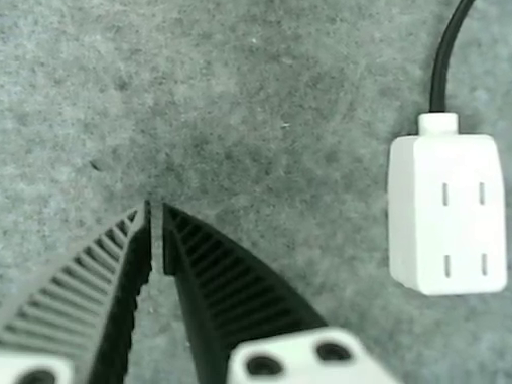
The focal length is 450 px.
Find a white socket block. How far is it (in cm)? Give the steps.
Location: (443, 214)
Endpoints: (443, 114), (449, 295)
Apparent size = √((449 - 443)² + (295 - 114)²) = 181 px
Physical size ≈ 5.6 cm
Distance = focal length × physical size / apparent size = 450 × 5.6 / 181 = 13.9 cm
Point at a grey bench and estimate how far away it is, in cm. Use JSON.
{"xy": [61, 21], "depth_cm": 14.4}
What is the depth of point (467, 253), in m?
0.139
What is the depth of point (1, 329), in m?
0.080
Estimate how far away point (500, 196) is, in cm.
14.1
